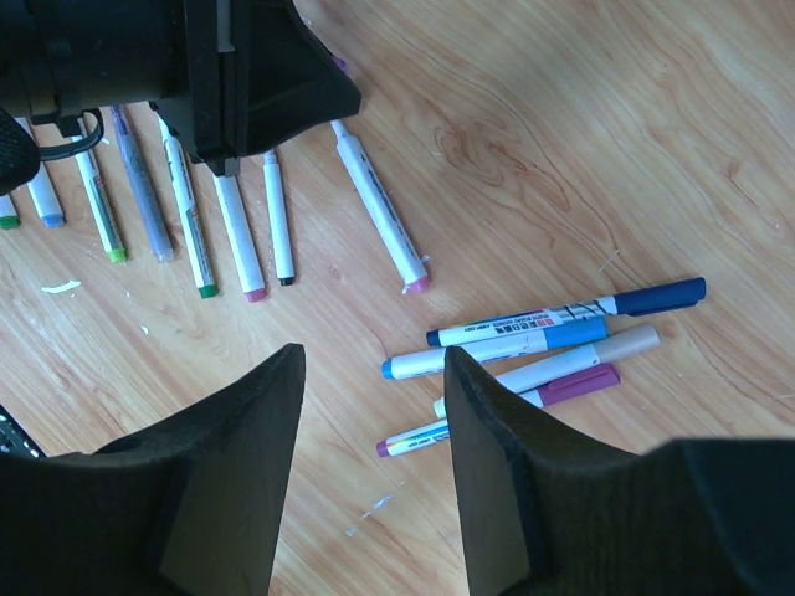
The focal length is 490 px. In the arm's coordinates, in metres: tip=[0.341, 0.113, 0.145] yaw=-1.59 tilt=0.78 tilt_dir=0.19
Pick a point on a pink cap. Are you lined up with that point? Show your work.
Pink cap: at (600, 378)
Where the gripper would land if it went straight down: (429, 305)
Error right in the image ≈ 0.091 m
Error up in the image ≈ -0.034 m
Image right, in the arm's axes = (cos(yaw), sin(yaw)) = (cos(-1.59), sin(-1.59)) = (-0.019, -1.000)
Image up, in the arm's axes = (-sin(yaw), cos(yaw)) = (1.000, -0.019)
Move = error right × image right + error up × image up = 0.091 × (-0.019, -1.000) + (-0.034) × (1.000, -0.019) = (-0.036, -0.090) m
New position = tip + move = (0.341, 0.113) + (-0.036, -0.090) = (0.305, 0.023) m
Distance to move = √((-0.036)² + (-0.090)²) = 0.097 m
Lined up (within 0.02 m)? 0.097 ≥ 0.02, so no
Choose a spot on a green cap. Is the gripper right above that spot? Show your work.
Green cap: at (117, 255)
Where the gripper would land if it went straight down: (429, 305)
Error right in the image ≈ -0.203 m
Error up in the image ≈ 0.027 m
Image right, in the arm's axes = (cos(yaw), sin(yaw)) = (cos(-1.59), sin(-1.59)) = (-0.019, -1.000)
Image up, in the arm's axes = (-sin(yaw), cos(yaw)) = (1.000, -0.019)
Move = error right × image right + error up × image up = -0.203 × (-0.019, -1.000) + 0.027 × (1.000, -0.019) = (0.031, 0.202) m
New position = tip + move = (0.341, 0.113) + (0.031, 0.202) = (0.372, 0.315) m
Distance to move = √(0.031² + 0.202²) = 0.204 m
Lined up (within 0.02 m)? 0.204 ≥ 0.02, so no
